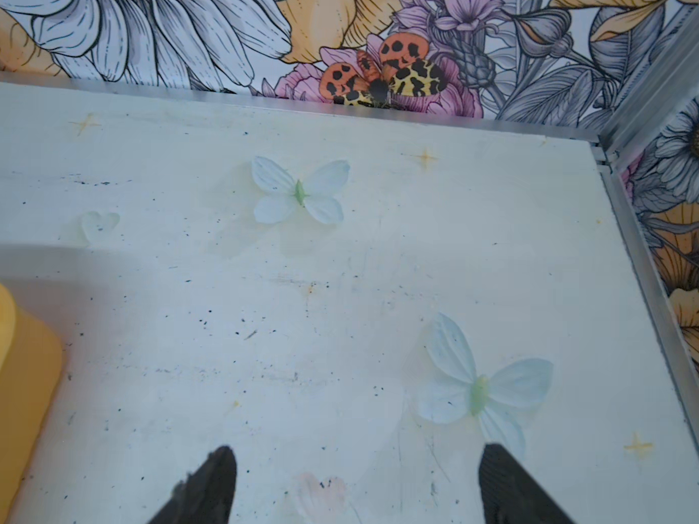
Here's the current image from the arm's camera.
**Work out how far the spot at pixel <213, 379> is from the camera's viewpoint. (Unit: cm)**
26.3cm

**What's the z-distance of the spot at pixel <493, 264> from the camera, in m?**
0.318m

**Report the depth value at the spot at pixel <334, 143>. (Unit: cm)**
37.8cm

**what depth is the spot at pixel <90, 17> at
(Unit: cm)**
39.3cm

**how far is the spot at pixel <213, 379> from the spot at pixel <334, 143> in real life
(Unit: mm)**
252mm

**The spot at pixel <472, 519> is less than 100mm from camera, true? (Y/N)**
N

